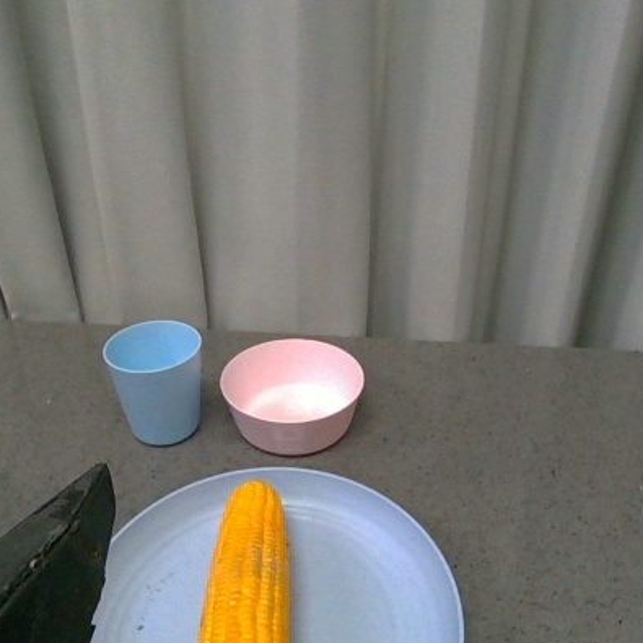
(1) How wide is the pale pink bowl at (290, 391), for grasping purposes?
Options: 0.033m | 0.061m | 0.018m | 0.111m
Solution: 0.111m
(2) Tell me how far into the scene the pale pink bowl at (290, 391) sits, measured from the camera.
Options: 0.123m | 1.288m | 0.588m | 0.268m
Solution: 0.588m
